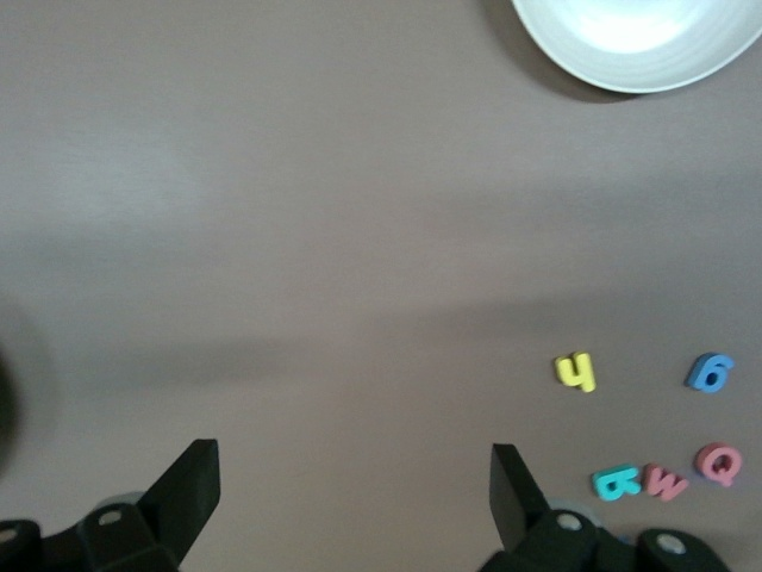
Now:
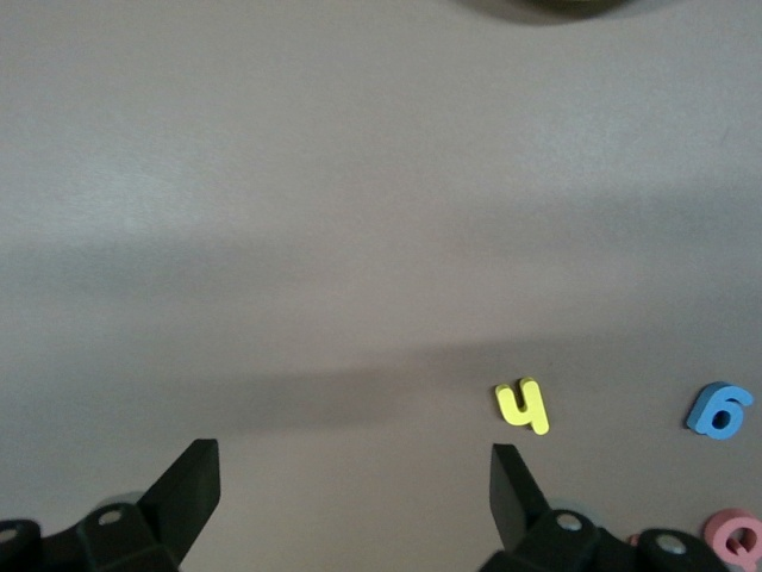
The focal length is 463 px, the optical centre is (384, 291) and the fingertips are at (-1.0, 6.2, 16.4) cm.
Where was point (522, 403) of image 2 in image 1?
[576, 369]
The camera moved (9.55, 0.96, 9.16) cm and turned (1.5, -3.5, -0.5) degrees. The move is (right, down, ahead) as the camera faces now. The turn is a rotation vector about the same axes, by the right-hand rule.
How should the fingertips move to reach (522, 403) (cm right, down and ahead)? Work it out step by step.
Match in image 1: (576, 369)
Lens distortion: small
With the camera's turn undone = (576, 369) rotated by (-1.5, 3.5, 0.5) degrees = (610, 386)
Shift in x = 610 - 522 = 88 px
Pixels from centre = 610 - 384 = 226 px
Depth = (focal length * move right - pixels from centre * move ahead) / shift = (463 * 9.55 - 226 * 9.16) / 88 = (4421.65 - 2070.16) / 88 = 2351.49 / 88 = 26.7 cm
Right of the camera = (x - centre x) * depth / focal length = (522 - 384) * 26.7 / 463 = 8.0 cm
Down from the camera = (y - centre y) * depth / focal length = (403 - 291) * 26.7 / 463 = 6.5 cm
From the fingertips = (right, down, depth) - fingertips = (8.0, 6.5, 26.7) - (-1.0, 6.2, 16.4) = (9.0, 0.3, 10.3) cm
Would the fingertips close on that exact spot? no
